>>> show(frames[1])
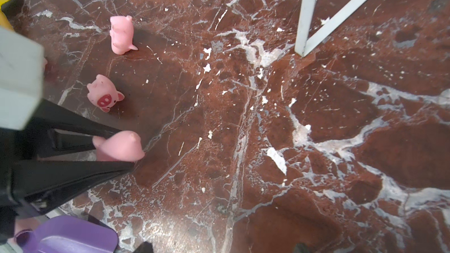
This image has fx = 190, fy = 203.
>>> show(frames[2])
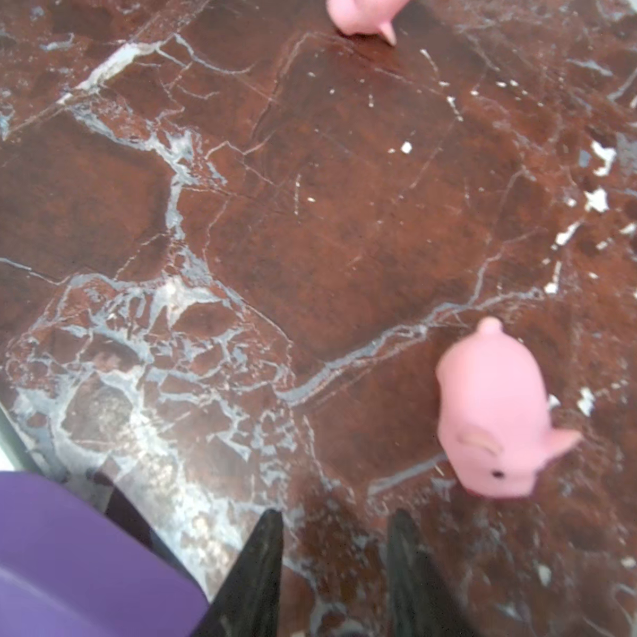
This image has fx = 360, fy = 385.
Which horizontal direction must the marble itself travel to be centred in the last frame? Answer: right
